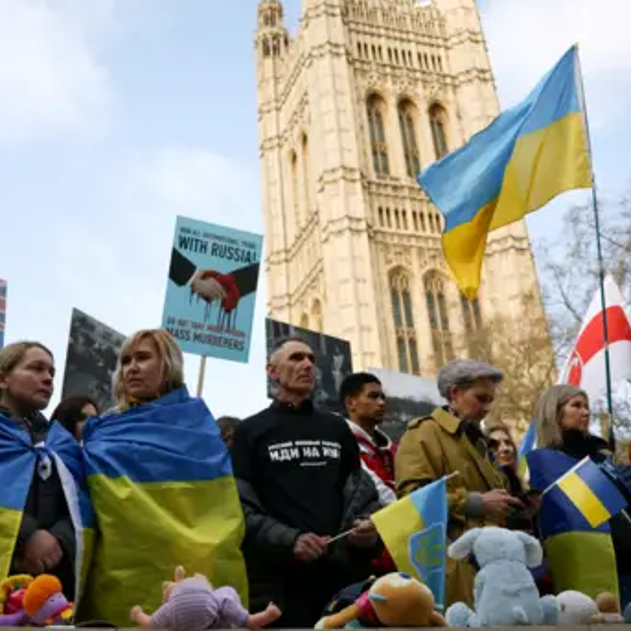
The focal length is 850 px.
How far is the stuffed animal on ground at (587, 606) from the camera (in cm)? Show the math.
Edge pixels: (557, 608), (619, 605)
Physical size ≈ 19.8 cm
Size in the image = √((619 − 557)² + (608 − 605)²) = 62 px
Depth = focal length × physical size / size in the image = 850 × 19.8 / 62 = 271.5 cm
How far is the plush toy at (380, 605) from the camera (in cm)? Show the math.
Edge pixels: (313, 626), (447, 624)
Physical size ≈ 36.1 cm
Size in the image = √((447 − 313)² + (626 − 624)²) = 134 px
Depth = focal length × physical size / size in the image = 850 × 36.1 / 134 = 229.0 cm
